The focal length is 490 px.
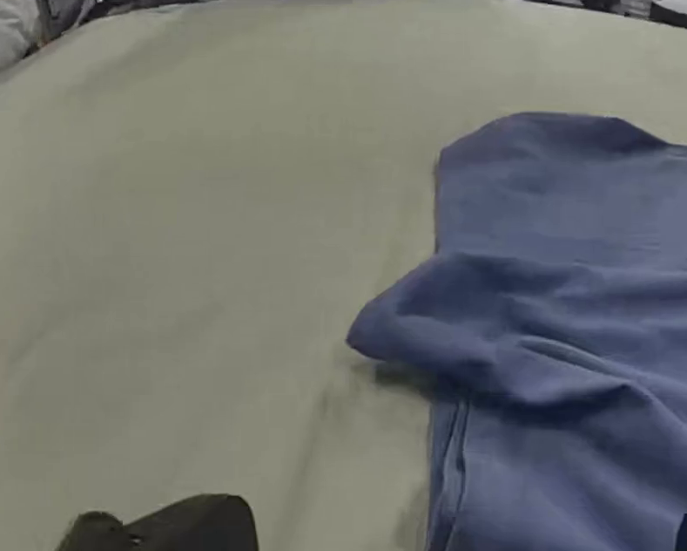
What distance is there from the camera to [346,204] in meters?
0.28

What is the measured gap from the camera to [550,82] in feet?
1.41

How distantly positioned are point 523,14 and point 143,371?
0.76 m

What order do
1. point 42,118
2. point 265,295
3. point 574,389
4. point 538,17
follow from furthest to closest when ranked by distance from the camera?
point 538,17 → point 42,118 → point 265,295 → point 574,389

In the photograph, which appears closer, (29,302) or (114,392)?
(114,392)

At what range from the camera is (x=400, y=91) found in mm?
417

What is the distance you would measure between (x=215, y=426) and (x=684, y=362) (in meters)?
0.19

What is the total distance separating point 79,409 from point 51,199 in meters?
0.21

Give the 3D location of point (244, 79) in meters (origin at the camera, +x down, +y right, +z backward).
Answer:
(-0.195, -0.107, -0.480)

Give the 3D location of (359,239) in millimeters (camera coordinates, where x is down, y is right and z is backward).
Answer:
(-19, 8, -259)

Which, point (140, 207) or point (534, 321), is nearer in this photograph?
point (534, 321)

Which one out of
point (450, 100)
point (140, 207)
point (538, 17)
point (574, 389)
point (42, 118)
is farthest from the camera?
point (538, 17)

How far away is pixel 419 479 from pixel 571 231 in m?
0.16

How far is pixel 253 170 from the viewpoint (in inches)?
12.84

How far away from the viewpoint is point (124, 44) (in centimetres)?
71.4

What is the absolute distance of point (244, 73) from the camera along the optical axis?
0.49 meters

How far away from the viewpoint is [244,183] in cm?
31.4

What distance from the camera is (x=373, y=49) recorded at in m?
0.53

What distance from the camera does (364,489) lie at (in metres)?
0.16

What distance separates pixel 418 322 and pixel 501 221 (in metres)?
0.10

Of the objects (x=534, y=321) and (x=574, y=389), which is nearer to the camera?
(x=574, y=389)

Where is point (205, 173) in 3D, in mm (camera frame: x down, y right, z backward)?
(-69, -96, -332)

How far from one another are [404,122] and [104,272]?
236mm
